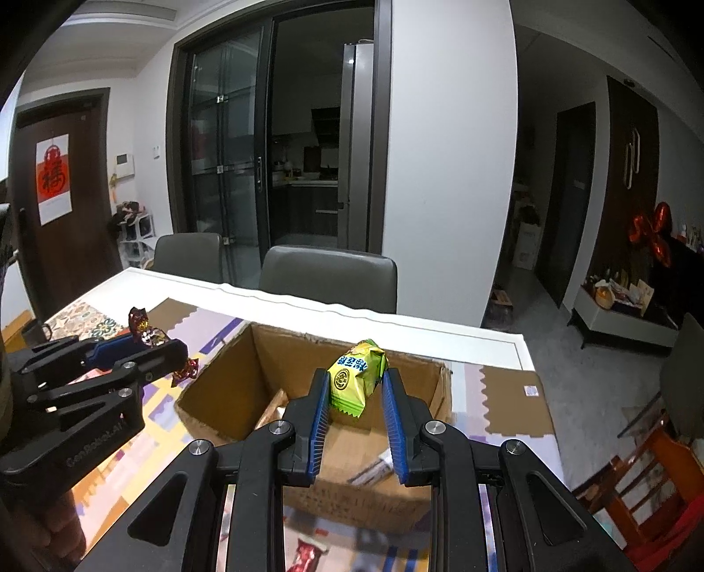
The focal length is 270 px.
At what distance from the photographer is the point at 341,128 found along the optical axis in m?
1.30

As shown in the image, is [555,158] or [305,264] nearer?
[305,264]

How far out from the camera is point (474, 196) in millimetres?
1078

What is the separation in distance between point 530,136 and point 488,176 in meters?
2.83

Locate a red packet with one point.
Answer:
[305,554]

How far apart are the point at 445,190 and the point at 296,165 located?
2966mm

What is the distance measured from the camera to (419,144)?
1.03 metres

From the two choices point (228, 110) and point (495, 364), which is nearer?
point (495, 364)

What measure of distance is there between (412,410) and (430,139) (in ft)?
4.04

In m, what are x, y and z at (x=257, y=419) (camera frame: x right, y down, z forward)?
(-0.137, 0.162, 0.337)

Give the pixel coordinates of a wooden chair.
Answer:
[647, 479]

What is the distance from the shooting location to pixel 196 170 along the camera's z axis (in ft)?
4.92

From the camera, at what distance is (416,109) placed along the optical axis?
953 mm

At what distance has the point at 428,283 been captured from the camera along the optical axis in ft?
4.42

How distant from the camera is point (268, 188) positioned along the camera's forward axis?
1.44m

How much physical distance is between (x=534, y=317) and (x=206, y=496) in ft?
8.12

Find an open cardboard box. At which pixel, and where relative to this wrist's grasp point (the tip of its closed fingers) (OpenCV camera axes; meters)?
(219, 383), offset (-0.146, 0.048, 0.126)

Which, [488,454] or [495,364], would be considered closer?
[488,454]

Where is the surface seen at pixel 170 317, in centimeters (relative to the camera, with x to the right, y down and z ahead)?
(-46.6, 3.6, 56.8)

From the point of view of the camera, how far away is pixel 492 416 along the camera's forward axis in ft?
1.19
